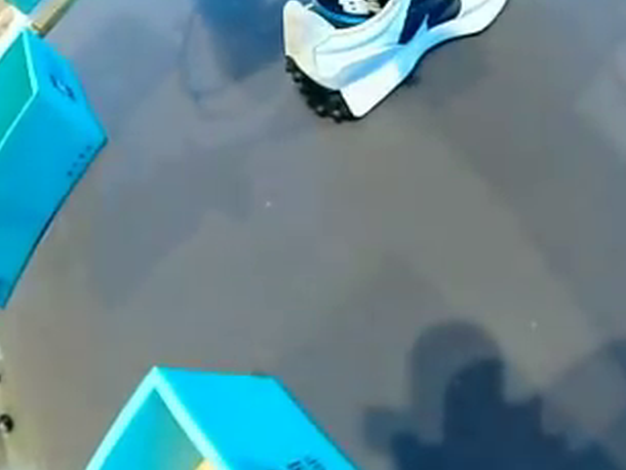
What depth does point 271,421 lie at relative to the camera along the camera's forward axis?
0.27 m

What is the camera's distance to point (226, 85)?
487mm

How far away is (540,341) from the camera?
0.28m

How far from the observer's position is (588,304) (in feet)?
0.90

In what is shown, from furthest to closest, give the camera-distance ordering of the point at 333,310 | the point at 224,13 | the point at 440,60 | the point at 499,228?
the point at 224,13, the point at 440,60, the point at 333,310, the point at 499,228

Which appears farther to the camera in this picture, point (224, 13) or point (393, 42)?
point (224, 13)

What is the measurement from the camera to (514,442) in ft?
0.85

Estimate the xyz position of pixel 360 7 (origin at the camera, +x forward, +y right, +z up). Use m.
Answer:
(0.351, 0.027, 0.204)

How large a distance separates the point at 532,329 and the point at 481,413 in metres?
0.07

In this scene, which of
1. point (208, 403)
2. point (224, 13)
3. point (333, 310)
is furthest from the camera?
point (224, 13)

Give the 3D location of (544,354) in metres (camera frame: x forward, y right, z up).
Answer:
(0.274, 0.167, -0.085)

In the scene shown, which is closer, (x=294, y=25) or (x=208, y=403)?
(x=208, y=403)

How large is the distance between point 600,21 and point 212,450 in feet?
1.68

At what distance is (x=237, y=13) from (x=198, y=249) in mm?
339

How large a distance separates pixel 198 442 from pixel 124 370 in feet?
0.84

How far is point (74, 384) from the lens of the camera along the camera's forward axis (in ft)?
1.43

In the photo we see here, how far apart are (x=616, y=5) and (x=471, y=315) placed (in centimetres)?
39.9

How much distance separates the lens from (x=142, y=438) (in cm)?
23.8

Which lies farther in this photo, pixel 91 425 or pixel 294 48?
pixel 91 425

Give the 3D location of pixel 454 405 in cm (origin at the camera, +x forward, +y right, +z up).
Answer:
(28.6, 10.0, -12.4)

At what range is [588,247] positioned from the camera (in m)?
0.29

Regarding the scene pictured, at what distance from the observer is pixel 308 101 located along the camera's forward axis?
0.43 meters

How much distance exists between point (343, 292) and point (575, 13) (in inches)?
15.13
